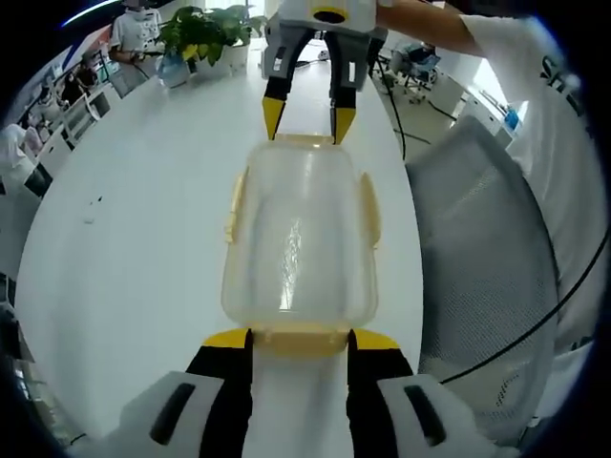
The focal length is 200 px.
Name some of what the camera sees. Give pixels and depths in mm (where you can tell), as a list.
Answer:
- white sleeve (549, 124)
- clear box (298, 239)
- white table (135, 258): 210 mm

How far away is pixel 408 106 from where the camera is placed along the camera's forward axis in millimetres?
2148

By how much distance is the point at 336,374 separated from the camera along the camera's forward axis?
0.578 ft

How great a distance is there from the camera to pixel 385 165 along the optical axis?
1.063 ft

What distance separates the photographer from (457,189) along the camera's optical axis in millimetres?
241

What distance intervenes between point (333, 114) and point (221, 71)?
2.019ft

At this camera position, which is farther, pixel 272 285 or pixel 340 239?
pixel 340 239

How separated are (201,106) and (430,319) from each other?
0.645m

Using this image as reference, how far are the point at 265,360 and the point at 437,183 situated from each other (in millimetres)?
360

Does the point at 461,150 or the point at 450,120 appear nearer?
the point at 461,150

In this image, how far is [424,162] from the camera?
0.994ft

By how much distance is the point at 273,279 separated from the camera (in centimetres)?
18.7

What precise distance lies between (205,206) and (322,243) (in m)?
0.169

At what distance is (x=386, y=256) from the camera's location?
0.801 feet

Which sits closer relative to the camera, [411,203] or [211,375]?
[211,375]

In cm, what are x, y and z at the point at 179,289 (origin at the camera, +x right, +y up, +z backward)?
(-14.7, -6.4, -20.2)

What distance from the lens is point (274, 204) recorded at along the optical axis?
21.5cm

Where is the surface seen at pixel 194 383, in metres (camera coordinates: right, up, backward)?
(-0.040, -0.055, -0.051)
